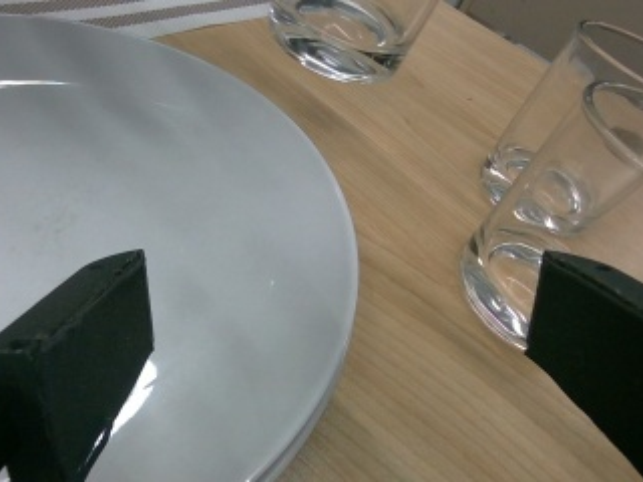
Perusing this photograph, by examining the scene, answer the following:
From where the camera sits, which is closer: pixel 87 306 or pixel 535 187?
pixel 87 306

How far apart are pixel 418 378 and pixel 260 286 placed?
0.215 feet

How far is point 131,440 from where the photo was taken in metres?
0.111

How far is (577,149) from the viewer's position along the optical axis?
0.140 metres

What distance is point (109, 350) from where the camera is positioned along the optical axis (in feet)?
0.232

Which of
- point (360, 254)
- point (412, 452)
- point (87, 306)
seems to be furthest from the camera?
point (360, 254)

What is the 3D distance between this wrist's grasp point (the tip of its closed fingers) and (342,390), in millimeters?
53

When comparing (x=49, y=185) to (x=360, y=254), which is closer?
(x=49, y=185)

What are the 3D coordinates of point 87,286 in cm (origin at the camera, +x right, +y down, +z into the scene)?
(-3.9, 0.8, 7.1)

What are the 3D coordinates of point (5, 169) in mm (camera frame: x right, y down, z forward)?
(-112, -25, 149)

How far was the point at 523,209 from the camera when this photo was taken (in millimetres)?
163

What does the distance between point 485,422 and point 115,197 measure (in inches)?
6.10

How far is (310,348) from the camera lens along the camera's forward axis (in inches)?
5.08

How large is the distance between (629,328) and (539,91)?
0.579 feet

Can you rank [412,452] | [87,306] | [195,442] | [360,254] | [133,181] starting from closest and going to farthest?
[87,306]
[195,442]
[412,452]
[133,181]
[360,254]

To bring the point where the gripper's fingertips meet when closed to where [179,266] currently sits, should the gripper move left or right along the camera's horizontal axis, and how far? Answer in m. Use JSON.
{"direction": "left", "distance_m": 0.052}

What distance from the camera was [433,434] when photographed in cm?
14.5

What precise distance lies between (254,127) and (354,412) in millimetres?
121

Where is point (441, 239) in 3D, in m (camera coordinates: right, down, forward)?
(0.056, 0.000, 0.209)

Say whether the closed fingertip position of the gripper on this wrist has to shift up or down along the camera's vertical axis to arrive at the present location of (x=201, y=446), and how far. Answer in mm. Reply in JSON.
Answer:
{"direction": "down", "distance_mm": 48}

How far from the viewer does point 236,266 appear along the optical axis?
6.03 inches

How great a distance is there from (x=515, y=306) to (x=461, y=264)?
0.030 metres

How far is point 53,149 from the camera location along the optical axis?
160 mm

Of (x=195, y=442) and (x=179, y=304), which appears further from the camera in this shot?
(x=179, y=304)

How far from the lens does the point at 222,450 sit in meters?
0.110

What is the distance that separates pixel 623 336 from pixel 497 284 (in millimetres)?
107

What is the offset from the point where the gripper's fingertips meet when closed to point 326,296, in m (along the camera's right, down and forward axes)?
(-0.002, 0.012, 0.030)
